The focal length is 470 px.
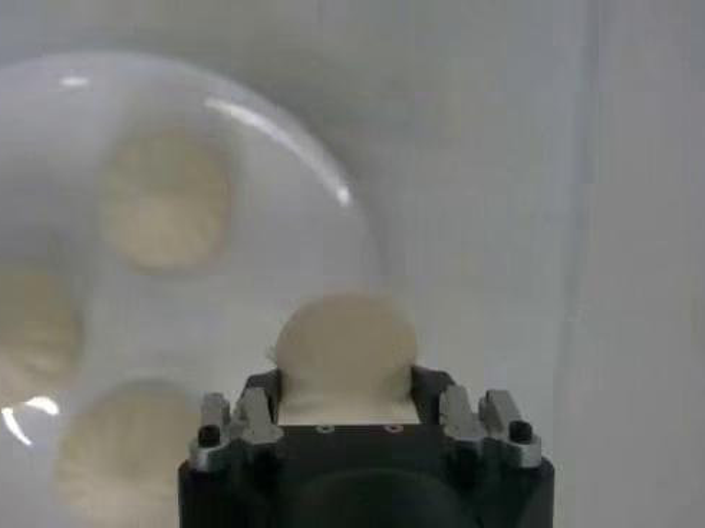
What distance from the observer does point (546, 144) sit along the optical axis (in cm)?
43.3

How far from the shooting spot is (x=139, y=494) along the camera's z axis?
287 millimetres

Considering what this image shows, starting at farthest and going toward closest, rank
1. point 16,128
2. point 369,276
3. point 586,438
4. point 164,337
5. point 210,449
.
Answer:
point 586,438 → point 369,276 → point 164,337 → point 16,128 → point 210,449

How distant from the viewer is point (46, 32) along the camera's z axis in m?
0.277

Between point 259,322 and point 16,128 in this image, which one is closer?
point 16,128

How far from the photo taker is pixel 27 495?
10.75 inches

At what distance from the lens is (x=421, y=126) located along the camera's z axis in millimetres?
382

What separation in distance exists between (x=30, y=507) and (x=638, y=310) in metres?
0.525

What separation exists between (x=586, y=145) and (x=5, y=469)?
0.517m

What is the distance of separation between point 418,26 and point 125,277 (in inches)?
11.43

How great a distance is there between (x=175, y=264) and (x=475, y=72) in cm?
28.7

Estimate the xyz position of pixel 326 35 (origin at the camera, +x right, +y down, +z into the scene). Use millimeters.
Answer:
(-20, -168, 349)

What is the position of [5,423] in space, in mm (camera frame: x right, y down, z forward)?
(-210, 96, 269)

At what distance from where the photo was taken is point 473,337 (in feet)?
1.344

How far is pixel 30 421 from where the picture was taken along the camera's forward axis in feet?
0.903

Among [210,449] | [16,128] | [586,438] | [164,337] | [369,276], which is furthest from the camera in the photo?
[586,438]

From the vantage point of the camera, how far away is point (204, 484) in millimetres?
135

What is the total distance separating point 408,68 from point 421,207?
10.9cm

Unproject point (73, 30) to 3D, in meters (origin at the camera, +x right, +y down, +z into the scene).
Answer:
(-0.172, -0.144, 0.283)

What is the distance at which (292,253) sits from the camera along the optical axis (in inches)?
13.11

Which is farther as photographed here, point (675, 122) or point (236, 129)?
point (675, 122)

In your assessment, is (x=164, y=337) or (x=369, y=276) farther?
(x=369, y=276)

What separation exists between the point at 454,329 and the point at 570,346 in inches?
5.02
